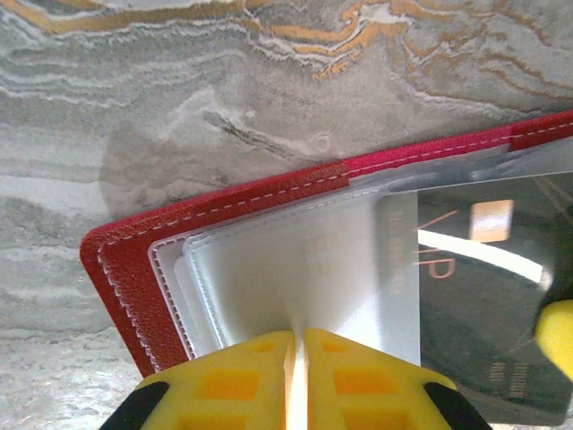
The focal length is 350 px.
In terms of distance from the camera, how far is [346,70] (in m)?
0.072

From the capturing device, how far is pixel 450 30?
74 mm

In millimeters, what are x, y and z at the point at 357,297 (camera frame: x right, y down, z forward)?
(17, 21, 91)

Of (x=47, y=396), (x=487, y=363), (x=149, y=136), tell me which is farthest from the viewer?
(x=487, y=363)

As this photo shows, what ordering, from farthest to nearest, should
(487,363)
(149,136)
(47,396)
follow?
(487,363) → (47,396) → (149,136)

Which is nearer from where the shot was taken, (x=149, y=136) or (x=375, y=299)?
(x=149, y=136)

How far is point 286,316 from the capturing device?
0.286 ft

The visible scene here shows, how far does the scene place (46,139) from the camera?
0.063 m

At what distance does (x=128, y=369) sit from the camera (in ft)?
0.299

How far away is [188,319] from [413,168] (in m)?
0.063

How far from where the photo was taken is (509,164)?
3.43 inches

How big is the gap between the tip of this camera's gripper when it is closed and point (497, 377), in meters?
0.074

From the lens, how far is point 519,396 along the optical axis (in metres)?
0.122

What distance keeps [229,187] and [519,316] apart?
0.303ft

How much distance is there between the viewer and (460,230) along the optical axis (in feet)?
0.293

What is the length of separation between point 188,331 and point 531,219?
92mm

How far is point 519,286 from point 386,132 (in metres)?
0.060

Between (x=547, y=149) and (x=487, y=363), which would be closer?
(x=547, y=149)

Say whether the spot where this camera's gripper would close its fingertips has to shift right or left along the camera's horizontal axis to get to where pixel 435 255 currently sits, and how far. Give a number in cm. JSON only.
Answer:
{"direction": "right", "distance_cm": 3.6}

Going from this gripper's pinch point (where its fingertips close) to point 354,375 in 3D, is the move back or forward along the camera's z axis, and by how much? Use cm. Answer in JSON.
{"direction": "back", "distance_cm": 2.3}

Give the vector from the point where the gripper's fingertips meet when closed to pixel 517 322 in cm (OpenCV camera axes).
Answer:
(6.6, -0.3, 1.1)

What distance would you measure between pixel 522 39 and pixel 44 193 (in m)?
0.107

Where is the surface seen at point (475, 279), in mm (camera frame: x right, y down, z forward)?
(51, 18, 95)

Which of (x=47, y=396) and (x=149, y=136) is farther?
(x=47, y=396)

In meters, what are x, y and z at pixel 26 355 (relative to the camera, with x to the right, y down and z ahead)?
(-0.062, 0.033, 0.082)

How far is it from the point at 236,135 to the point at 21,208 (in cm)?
4.4

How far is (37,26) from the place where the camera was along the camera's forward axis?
5.6cm
